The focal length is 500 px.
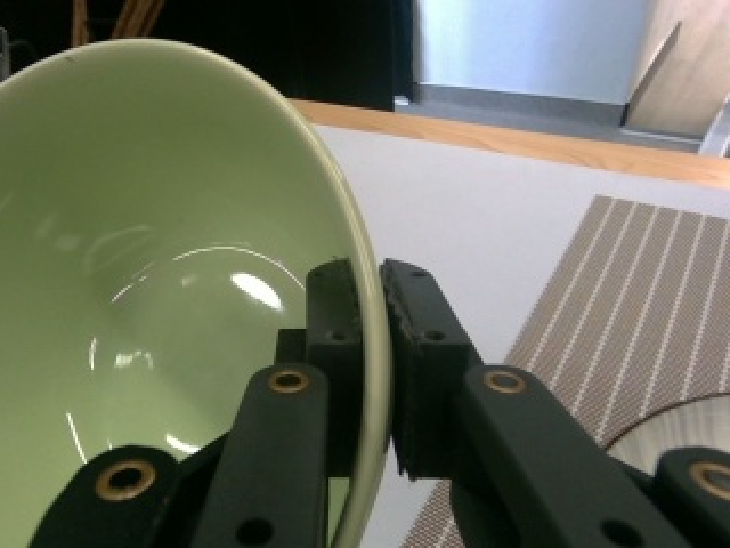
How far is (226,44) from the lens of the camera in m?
1.36

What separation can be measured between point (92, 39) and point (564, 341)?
15.50 inches

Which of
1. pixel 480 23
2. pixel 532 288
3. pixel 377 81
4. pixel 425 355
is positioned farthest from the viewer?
pixel 480 23

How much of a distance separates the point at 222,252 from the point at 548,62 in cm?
179.6

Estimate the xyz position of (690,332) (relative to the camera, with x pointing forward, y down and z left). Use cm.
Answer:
(26.5, 2.9, -16.4)

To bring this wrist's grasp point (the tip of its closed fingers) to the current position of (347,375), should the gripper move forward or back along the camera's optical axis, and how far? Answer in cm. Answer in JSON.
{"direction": "back", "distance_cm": 4.0}

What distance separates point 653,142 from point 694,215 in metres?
1.46

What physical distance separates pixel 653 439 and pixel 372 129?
15.23 inches

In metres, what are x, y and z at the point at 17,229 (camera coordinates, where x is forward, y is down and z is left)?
(0.101, -0.010, 0.076)

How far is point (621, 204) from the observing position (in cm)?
34.9

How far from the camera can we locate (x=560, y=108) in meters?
1.73

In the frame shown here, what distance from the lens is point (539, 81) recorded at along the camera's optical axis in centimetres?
172.3

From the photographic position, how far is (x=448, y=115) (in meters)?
1.88

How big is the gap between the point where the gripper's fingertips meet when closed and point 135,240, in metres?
0.06

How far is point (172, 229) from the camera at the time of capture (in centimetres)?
12.5

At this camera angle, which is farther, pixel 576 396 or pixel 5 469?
pixel 576 396

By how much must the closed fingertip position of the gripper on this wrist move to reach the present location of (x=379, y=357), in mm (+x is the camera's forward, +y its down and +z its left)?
(-41, 6, -3)

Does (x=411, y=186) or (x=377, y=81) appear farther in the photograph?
(x=377, y=81)

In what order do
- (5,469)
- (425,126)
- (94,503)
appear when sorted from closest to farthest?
(94,503) < (5,469) < (425,126)

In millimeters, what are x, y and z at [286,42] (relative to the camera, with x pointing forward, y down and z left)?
(1496, -710, 243)

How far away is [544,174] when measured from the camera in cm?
38.8

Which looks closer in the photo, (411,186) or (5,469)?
(5,469)

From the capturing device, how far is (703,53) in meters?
1.99

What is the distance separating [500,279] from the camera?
1.012 ft

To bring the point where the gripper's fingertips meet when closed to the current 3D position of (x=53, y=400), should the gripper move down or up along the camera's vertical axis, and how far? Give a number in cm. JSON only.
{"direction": "down", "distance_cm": 2.5}

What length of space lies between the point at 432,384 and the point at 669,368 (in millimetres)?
227

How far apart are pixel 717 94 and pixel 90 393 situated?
2135mm
